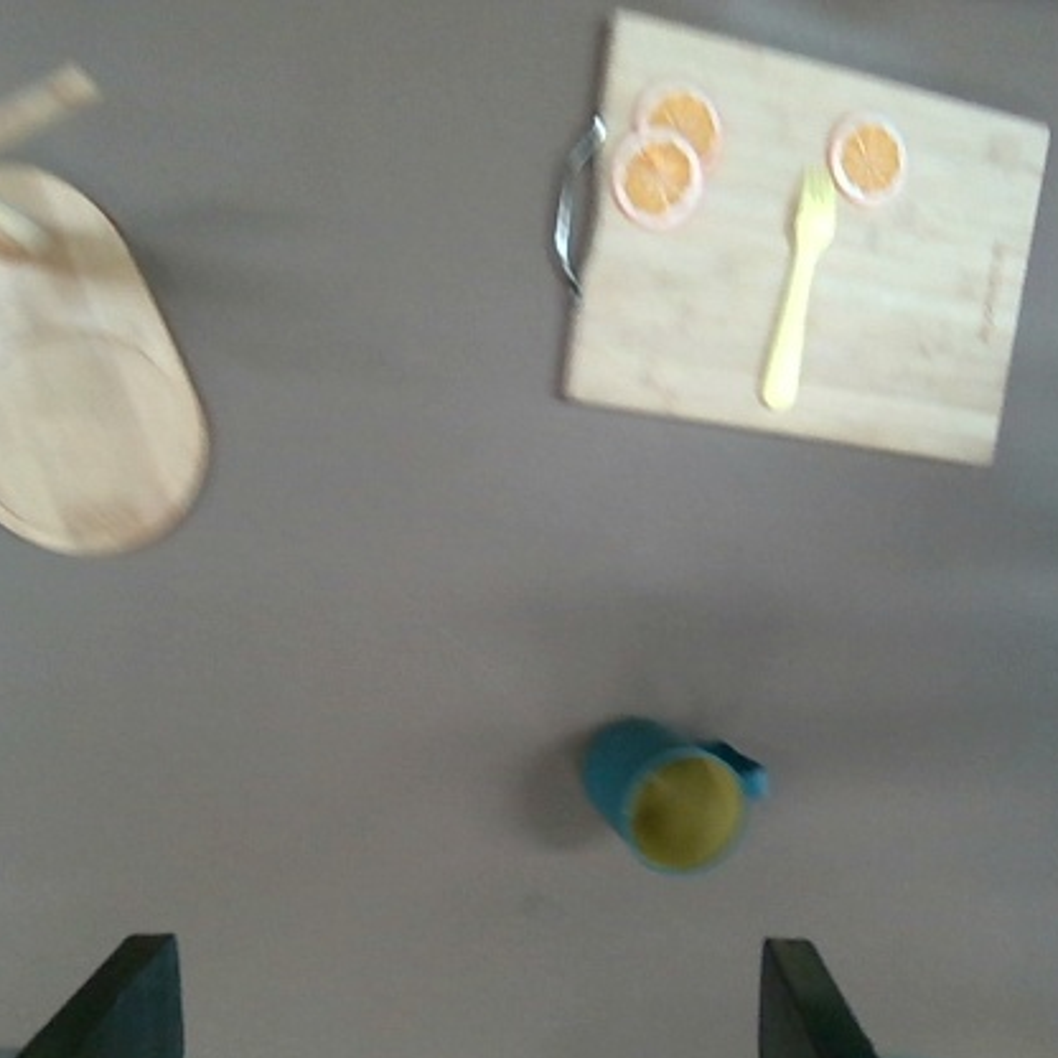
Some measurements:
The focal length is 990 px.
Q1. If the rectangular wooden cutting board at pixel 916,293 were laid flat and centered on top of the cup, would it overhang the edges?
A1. yes

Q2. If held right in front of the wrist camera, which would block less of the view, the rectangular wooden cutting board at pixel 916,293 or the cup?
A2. the cup

